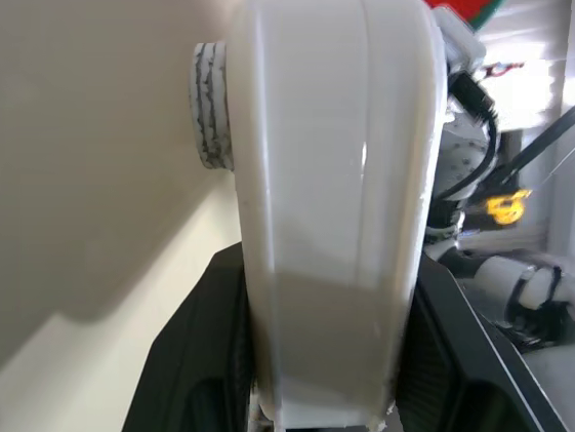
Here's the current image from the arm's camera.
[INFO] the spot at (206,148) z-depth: 66 mm
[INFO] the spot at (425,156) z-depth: 61 mm
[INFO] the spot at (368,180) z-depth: 60 mm
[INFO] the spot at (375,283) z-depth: 64 mm
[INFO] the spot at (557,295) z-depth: 371 mm
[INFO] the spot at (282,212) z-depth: 61 mm
